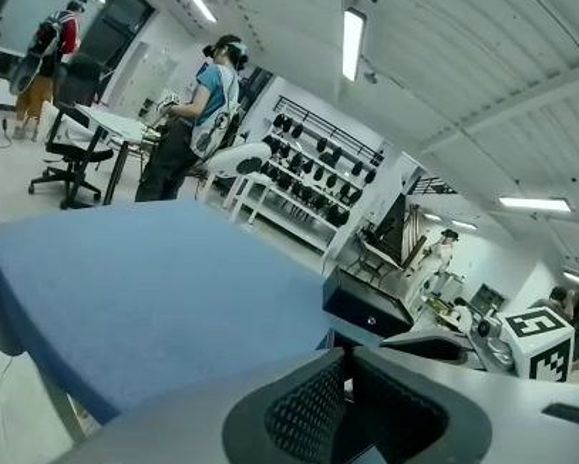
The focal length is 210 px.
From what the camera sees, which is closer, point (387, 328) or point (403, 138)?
point (387, 328)

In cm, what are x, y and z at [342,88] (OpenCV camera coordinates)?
(84.3, -265.1, 349.0)

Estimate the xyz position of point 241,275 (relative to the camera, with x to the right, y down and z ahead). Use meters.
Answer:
(-0.108, 0.094, 0.478)

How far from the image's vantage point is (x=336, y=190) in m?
3.53

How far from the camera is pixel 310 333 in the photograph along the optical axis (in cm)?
39.2

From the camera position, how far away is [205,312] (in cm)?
32.8

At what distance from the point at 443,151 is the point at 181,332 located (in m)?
4.27

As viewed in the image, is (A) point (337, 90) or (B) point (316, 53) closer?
(B) point (316, 53)

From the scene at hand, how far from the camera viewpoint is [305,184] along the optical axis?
348.4 centimetres

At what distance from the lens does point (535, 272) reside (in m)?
2.45

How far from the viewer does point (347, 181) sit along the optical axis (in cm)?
345.5

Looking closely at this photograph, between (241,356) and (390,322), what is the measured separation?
1.226 feet

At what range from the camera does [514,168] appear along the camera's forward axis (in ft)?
6.38

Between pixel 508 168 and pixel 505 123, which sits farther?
pixel 508 168

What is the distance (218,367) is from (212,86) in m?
1.53

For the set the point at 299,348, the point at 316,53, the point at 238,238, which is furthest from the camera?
the point at 316,53

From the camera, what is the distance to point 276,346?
0.32 metres

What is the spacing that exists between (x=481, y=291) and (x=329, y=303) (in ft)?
17.43

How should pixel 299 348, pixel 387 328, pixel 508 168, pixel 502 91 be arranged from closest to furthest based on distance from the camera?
1. pixel 299 348
2. pixel 387 328
3. pixel 502 91
4. pixel 508 168

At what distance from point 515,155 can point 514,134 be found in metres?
0.45

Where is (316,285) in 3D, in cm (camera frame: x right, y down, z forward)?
(7.4, 15.3, 59.9)

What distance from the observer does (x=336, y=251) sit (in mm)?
3809

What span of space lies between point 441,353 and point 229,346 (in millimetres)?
273
